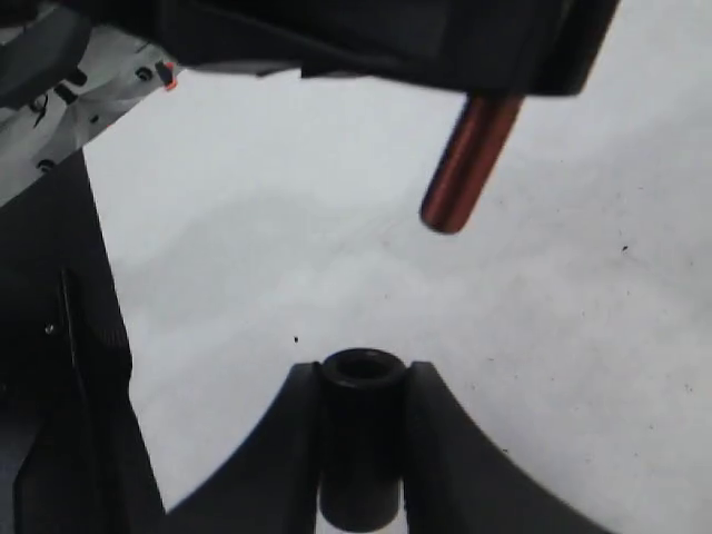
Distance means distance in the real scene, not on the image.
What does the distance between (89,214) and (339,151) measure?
0.289 meters

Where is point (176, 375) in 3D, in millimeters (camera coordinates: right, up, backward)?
(-130, -93, -384)

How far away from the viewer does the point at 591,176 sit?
325 millimetres

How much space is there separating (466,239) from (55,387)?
1.088 ft

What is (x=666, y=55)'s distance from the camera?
1.141 feet

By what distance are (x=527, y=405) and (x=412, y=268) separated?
0.110 m

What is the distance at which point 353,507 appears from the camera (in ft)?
0.359

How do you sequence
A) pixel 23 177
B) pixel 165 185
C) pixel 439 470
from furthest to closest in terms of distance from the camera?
pixel 23 177 > pixel 165 185 > pixel 439 470

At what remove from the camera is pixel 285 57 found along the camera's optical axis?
9.3 cm

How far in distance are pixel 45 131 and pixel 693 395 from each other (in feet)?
8.377

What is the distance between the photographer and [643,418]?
246 millimetres

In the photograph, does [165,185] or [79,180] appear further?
[79,180]

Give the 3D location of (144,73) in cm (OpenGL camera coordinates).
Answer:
(-94.3, 72.3, -237.4)

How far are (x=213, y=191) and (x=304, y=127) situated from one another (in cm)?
9.9

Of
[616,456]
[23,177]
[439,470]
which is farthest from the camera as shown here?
[23,177]

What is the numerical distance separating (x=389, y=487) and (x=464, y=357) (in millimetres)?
194

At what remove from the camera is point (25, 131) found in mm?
2388

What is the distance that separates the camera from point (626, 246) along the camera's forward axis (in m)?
0.292

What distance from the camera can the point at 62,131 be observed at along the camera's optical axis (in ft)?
7.299

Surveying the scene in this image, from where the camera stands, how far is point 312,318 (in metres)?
0.358

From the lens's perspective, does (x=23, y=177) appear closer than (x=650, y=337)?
No

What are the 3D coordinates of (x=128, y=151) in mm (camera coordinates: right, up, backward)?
(-252, 97, -593)

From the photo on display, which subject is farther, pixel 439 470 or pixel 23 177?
pixel 23 177
